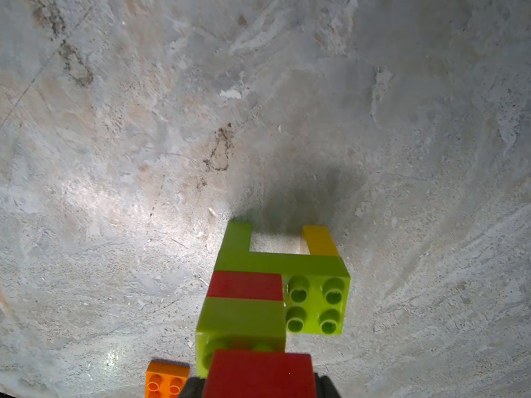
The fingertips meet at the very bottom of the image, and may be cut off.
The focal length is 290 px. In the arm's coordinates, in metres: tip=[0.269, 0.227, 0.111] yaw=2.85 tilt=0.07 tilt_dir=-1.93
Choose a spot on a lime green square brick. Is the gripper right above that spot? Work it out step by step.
Lime green square brick: pixel (317, 278)
Where the gripper would land: (255, 392)
Offset right in the picture ≈ 0.028 m
Offset up in the picture ≈ 0.011 m
Picture right, in the arm's axes = (cos(yaw), sin(yaw)) = (cos(2.85), sin(2.85)) = (-0.958, 0.287)
Picture up, in the arm's axes = (-sin(yaw), cos(yaw)) = (-0.287, -0.958)
Move = offset right × picture right + offset up × picture up = 0.028 × (-0.958, 0.287) + 0.011 × (-0.287, -0.958) = (-0.030, -0.003) m
Goal = tip + move = (0.269, 0.227) + (-0.030, -0.003) = (0.239, 0.224) m
Length of the move = √((-0.030)² + (-0.003)²) = 0.030 m
Lined up (within 0.02 m)? 0.030 ≥ 0.02, so no
